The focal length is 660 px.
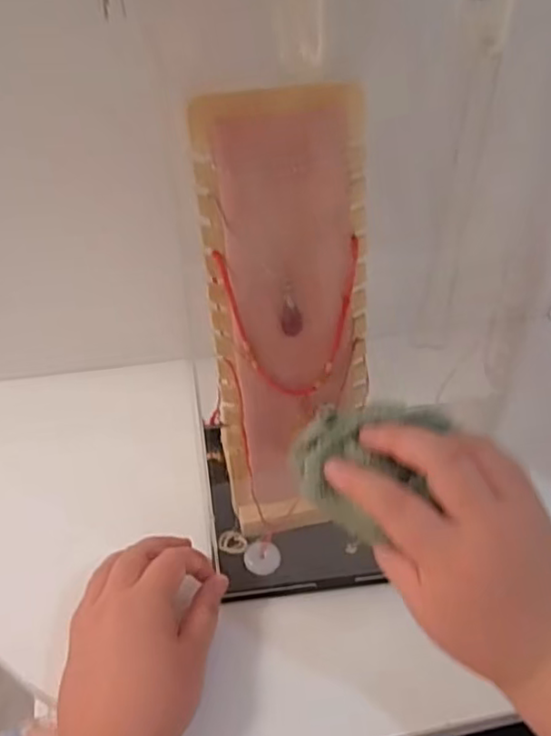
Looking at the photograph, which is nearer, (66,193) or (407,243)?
(66,193)

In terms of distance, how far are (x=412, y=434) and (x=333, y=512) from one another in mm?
58

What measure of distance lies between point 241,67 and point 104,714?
1.385 feet

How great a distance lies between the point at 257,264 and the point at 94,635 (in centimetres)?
22.5

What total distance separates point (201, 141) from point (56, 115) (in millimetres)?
169

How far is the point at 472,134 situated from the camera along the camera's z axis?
493mm

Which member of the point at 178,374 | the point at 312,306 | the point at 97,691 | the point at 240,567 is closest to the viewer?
the point at 97,691

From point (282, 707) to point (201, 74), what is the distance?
1.395ft

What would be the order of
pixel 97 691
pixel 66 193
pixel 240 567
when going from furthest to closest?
pixel 66 193, pixel 240 567, pixel 97 691

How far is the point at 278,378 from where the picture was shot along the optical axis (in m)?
0.402

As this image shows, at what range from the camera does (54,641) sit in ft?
1.337

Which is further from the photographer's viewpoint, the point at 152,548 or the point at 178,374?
the point at 178,374

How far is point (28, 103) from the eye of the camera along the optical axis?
449 mm

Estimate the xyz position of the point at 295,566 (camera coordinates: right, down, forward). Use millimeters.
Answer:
(14, 134, 437)

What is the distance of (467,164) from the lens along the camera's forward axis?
0.507m

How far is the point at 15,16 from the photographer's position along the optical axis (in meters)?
0.425

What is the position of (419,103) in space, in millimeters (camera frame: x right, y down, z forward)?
(109, -199, 500)

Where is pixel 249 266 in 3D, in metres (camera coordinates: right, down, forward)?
(-0.014, -0.057, 0.374)

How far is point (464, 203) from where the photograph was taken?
20.78 inches

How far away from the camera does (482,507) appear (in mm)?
282

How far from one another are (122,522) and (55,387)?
0.450 ft

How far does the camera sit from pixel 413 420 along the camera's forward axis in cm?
29.8

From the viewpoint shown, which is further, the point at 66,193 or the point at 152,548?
the point at 66,193
